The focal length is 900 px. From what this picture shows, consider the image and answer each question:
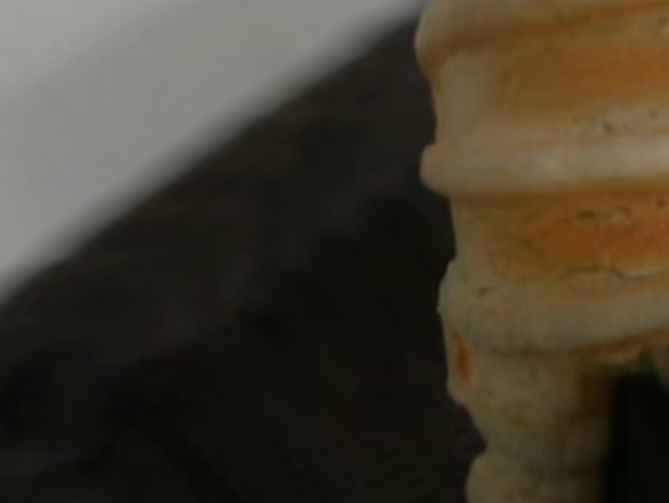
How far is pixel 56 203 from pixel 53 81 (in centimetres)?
4.4

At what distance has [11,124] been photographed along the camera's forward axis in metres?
0.31

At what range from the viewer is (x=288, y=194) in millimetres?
312

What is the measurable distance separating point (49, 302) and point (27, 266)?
1.4cm

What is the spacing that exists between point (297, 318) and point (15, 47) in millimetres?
137

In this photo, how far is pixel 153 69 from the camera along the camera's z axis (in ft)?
1.06

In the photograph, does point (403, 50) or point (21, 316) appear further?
point (403, 50)

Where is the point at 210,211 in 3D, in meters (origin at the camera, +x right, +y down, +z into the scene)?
(-0.043, -0.014, 0.313)

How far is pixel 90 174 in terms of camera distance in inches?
12.26

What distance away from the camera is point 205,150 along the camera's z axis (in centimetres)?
32.1

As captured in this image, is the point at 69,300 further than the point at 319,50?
No

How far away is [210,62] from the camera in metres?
0.33

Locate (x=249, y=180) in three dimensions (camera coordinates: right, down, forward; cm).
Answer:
(-3.0, -2.5, 31.7)

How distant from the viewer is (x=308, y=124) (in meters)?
0.33

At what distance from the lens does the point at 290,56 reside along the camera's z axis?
1.103 feet

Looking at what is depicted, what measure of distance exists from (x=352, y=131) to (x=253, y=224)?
4.9 centimetres

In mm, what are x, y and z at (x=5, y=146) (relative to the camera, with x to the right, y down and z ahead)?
(-110, -35, 308)

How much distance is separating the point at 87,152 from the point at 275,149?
0.06 m

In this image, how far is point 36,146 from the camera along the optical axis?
31.0 centimetres

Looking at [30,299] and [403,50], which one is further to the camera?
[403,50]

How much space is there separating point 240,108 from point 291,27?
0.04m
